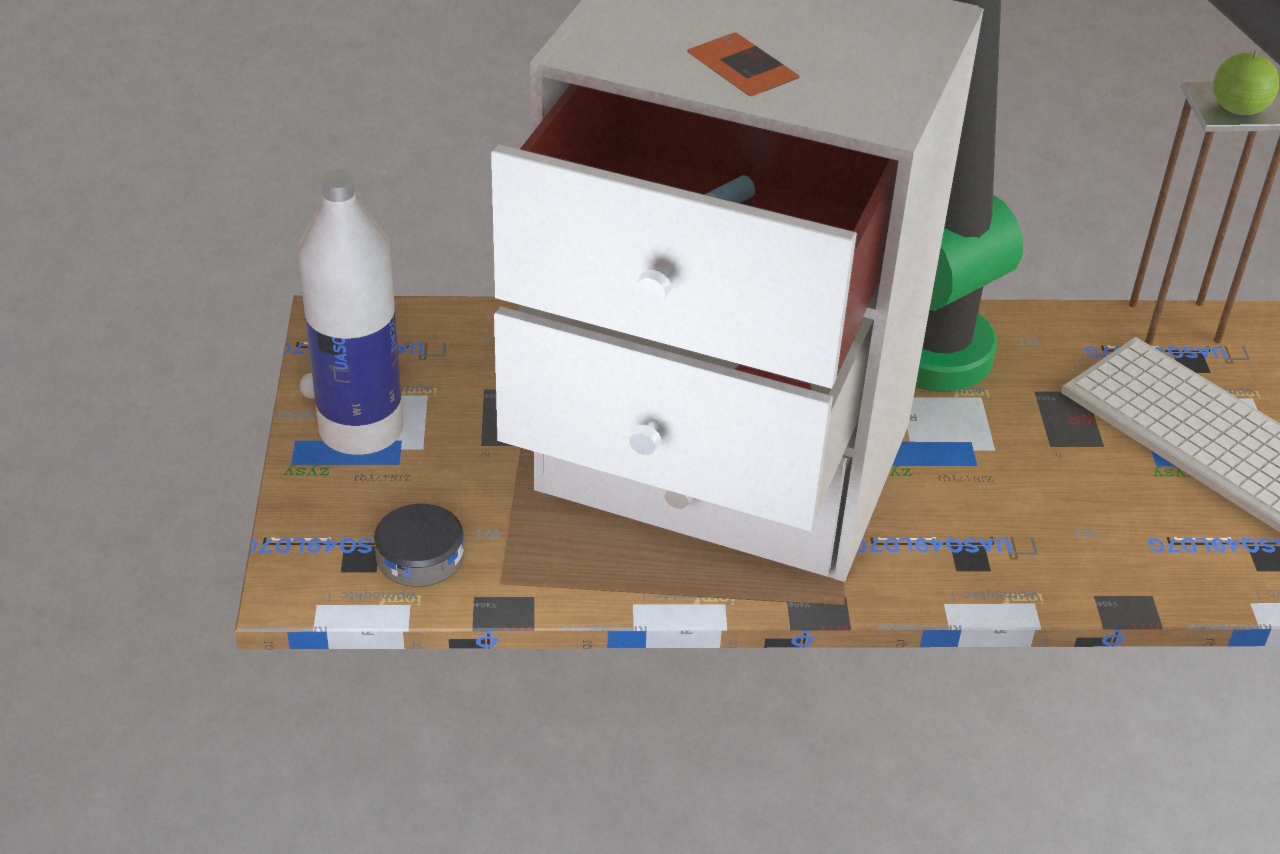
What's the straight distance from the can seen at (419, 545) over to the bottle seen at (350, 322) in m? 0.23 m.
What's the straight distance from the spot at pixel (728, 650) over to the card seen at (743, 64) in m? 1.32 m.
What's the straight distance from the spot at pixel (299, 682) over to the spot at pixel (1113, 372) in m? 1.25 m.
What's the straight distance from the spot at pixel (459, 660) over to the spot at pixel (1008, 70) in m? 1.98 m.
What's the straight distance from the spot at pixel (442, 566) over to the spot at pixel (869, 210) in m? 0.56 m.
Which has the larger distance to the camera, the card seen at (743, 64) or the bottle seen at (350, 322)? The bottle.
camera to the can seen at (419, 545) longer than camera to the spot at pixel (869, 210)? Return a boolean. True
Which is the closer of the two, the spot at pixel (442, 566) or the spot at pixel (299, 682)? The spot at pixel (442, 566).
